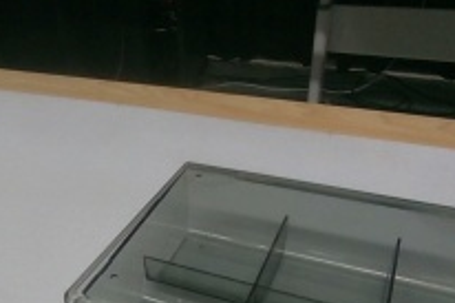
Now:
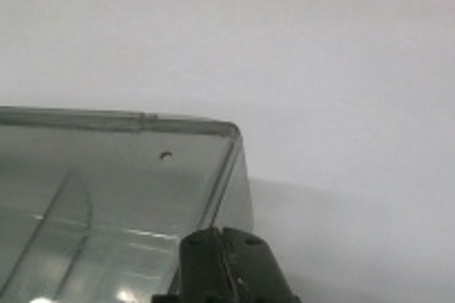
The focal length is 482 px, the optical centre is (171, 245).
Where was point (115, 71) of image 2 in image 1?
hidden
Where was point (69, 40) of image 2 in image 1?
[162, 146]
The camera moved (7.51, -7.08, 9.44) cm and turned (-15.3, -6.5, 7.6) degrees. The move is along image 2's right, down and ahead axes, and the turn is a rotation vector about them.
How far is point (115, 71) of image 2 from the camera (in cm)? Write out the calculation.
Match in image 1: hidden, so can't triangulate
Depth by eye ≈ 23.9 cm
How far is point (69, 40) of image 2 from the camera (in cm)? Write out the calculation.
Match in image 1: (162, 146)
Lens distortion: small
Corrected for the turn = (162, 146) rotated by (15.3, 6.5, -7.6) degrees = (195, -1)
Parallax in x = 195 - 69 = 126 px
Pixels from centre = 195 - 171 = 24 px
Depth = (focal length · move right - pixels from centre · move ahead) / parallax = (482 · 7.51 - 24 · 9.44) / 126 = (3619.82 - 226.56) / 126 = 3393.26 / 126 = 26.9 cm
